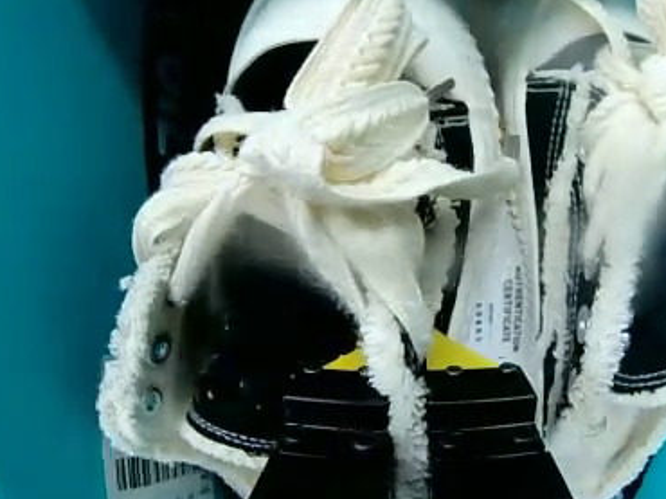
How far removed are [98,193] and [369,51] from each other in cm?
10.5

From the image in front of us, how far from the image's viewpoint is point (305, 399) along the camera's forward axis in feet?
0.275

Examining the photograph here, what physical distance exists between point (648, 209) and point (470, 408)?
70 mm

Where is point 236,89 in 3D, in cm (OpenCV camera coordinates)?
(-3.4, -5.2, 11.8)

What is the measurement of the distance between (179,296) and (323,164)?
1.96 inches

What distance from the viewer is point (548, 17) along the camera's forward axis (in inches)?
3.86

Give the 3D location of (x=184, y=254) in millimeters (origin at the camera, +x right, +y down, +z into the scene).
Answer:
(-37, 2, 90)

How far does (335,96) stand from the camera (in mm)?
85

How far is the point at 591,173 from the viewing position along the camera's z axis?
0.293 feet

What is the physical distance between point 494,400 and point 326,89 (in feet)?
0.275

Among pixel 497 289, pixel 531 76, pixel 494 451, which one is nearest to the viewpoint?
pixel 494 451

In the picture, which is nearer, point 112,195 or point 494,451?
point 494,451

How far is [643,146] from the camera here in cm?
7.5

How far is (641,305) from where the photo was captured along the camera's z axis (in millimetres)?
83

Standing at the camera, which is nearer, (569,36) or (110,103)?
(569,36)

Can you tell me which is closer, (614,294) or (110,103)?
(614,294)

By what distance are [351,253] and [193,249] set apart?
0.039 metres

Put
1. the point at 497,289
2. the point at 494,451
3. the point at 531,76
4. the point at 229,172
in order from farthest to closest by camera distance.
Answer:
the point at 497,289, the point at 531,76, the point at 229,172, the point at 494,451

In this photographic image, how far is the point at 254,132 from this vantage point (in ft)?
0.286

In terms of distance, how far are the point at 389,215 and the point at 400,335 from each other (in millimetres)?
29

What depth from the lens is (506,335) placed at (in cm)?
17.6

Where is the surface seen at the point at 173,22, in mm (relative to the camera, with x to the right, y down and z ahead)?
(-84, -103, 150)

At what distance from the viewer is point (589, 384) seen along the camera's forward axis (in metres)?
0.076
